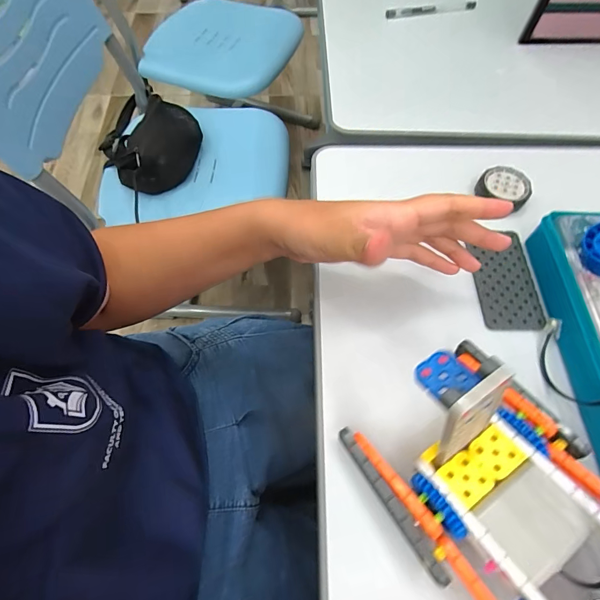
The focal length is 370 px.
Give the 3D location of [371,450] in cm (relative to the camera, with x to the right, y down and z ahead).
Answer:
(4.8, 10.2, 24.7)

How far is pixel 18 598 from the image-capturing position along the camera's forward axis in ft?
0.525

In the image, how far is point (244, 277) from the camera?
1035 mm

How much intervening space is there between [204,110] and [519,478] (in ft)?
2.963

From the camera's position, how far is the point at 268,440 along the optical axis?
0.409 metres

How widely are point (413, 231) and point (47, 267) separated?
22.5 centimetres

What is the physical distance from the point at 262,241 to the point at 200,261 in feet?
0.207

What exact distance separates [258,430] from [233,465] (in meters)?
0.044

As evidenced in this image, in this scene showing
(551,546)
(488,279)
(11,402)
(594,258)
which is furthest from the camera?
(488,279)

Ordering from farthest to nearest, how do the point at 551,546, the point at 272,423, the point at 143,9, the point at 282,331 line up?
the point at 143,9
the point at 282,331
the point at 272,423
the point at 551,546

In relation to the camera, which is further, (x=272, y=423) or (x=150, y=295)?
(x=272, y=423)

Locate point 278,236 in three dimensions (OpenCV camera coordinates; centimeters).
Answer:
(-1.5, -4.4, 25.8)

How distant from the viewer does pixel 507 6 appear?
1.624 feet

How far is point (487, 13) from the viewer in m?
0.508

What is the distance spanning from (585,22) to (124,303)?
62.2cm

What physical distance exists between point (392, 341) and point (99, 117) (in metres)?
1.505

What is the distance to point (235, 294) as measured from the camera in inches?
41.00

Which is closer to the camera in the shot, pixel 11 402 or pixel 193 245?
pixel 11 402

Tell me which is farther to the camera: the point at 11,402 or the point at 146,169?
the point at 146,169

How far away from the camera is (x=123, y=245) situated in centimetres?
31.7

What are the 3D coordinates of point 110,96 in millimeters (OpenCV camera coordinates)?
(-707, -759, 1367)

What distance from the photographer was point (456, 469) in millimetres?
228

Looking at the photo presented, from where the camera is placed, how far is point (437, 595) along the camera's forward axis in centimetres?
22.7
